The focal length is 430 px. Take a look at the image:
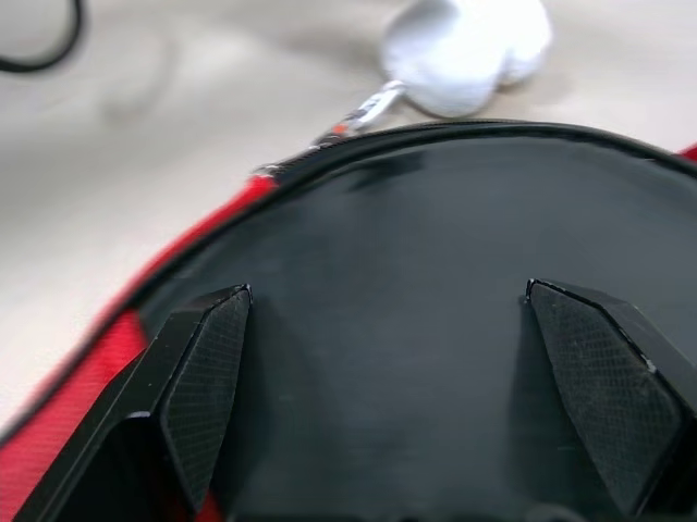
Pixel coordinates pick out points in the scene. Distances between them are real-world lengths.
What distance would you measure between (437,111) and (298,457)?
12.6cm

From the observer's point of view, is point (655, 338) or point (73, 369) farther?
point (73, 369)

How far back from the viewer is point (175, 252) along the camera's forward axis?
105 millimetres

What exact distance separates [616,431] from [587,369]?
0.49 inches

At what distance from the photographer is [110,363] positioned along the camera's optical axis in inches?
3.84

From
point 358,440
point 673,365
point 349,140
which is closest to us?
point 673,365

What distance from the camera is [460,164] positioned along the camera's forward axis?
0.127 m

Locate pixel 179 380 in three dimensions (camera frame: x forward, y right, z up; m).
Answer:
(0.065, -0.025, -0.018)

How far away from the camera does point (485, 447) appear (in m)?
0.086

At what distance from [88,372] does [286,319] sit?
4.7cm

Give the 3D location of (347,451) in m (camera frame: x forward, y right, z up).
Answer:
(0.086, 0.001, -0.039)

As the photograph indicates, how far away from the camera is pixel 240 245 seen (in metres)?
0.109

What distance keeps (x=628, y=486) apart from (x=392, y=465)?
40 millimetres

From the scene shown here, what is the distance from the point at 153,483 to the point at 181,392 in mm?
13

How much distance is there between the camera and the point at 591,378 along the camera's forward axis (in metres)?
0.076

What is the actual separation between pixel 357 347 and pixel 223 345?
31 mm

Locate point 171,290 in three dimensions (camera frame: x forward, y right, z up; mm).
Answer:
(103, -41, -7)

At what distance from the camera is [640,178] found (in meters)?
0.129

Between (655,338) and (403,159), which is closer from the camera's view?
(655,338)

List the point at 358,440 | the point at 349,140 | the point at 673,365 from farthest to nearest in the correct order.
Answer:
the point at 349,140 → the point at 358,440 → the point at 673,365

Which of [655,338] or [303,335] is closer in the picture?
[655,338]

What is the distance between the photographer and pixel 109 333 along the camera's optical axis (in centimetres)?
10.1

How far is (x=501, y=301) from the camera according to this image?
0.347 ft
